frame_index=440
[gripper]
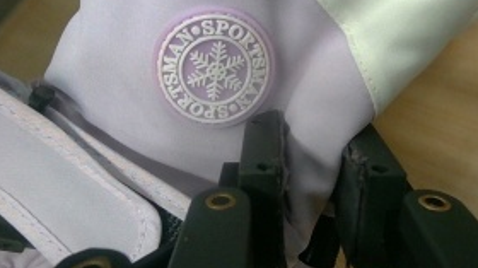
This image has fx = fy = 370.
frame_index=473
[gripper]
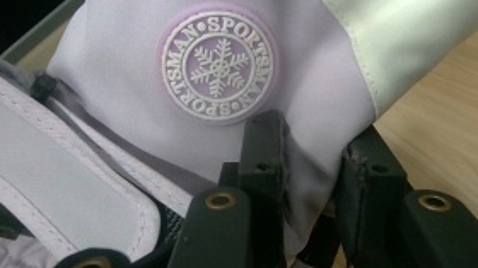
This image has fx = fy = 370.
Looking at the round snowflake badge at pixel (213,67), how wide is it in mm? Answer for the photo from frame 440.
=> 26 mm
